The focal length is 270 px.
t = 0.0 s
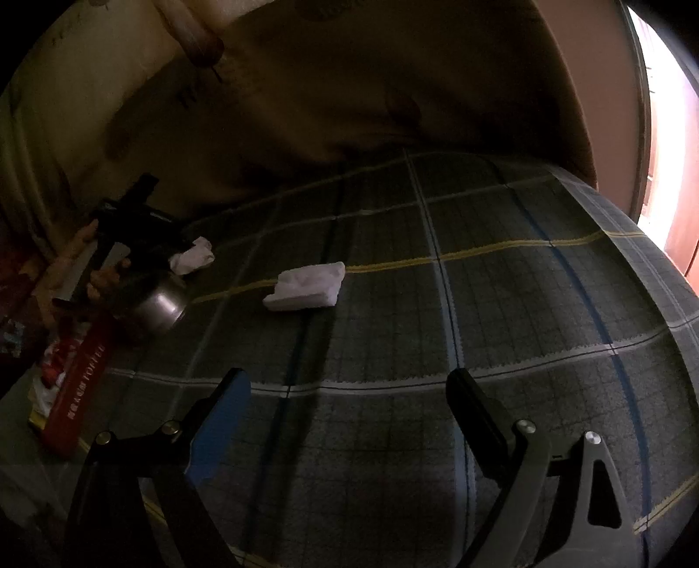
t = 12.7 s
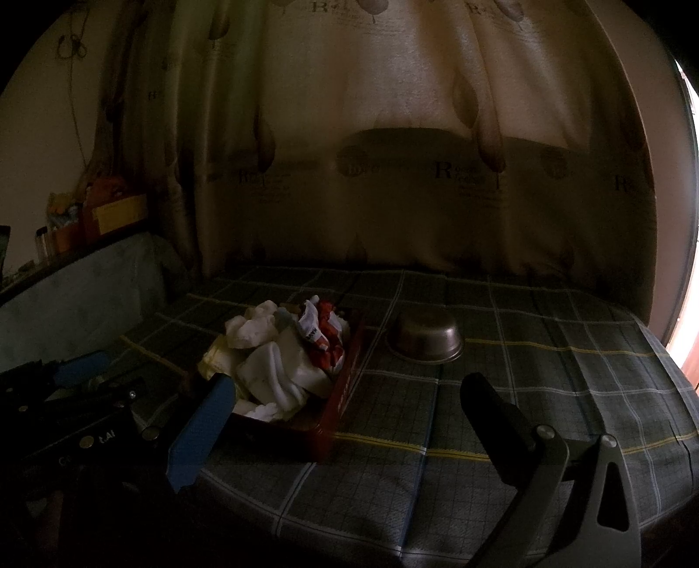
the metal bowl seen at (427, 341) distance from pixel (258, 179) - 57.6 cm
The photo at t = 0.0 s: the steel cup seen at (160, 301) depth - 26.1 cm
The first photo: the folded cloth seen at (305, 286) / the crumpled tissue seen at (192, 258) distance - 22.4 cm
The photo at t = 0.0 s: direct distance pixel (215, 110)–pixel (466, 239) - 44.1 cm
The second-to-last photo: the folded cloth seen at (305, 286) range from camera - 21.5 cm
